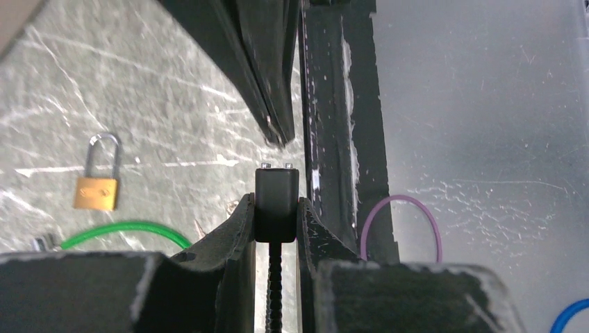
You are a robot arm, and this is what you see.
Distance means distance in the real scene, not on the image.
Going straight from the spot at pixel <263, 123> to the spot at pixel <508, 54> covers 56 cm.
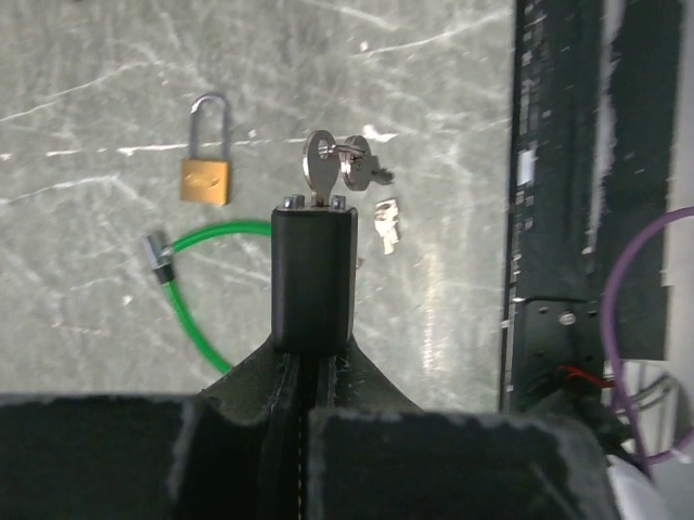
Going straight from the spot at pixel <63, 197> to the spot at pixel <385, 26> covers 44 cm.
